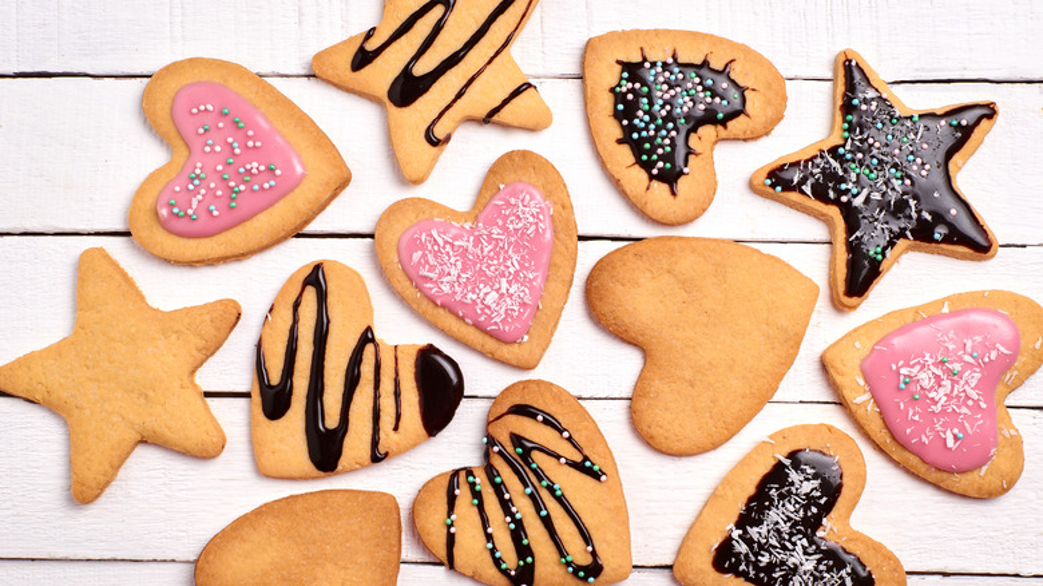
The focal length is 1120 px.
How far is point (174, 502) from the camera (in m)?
0.337
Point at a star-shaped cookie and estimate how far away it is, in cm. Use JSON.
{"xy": [885, 181], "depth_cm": 33.8}
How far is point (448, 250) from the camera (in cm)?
33.4
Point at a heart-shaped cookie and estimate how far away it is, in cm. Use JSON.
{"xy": [702, 333], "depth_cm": 33.3}
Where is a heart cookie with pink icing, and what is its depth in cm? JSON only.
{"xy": [230, 166], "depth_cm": 33.8}
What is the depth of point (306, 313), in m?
0.336
